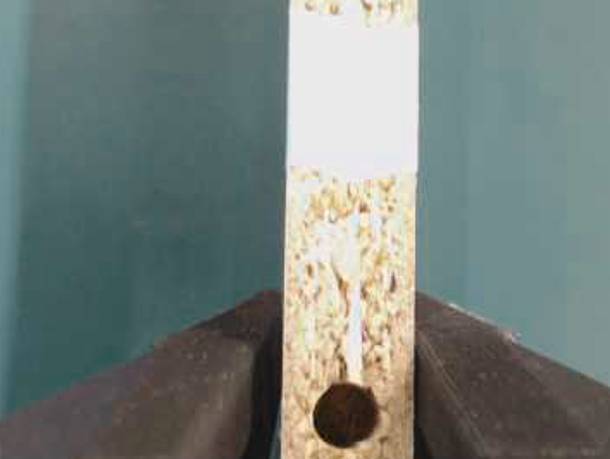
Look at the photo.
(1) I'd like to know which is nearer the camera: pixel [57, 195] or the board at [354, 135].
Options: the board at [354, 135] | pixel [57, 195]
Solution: the board at [354, 135]
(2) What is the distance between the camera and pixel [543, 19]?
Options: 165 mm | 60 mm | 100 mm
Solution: 165 mm
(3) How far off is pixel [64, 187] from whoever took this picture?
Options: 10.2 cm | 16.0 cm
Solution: 16.0 cm
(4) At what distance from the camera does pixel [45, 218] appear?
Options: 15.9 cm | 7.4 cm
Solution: 15.9 cm
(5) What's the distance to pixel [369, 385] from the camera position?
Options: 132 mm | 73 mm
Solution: 132 mm
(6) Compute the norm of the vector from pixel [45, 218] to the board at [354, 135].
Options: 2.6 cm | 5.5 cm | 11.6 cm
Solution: 5.5 cm
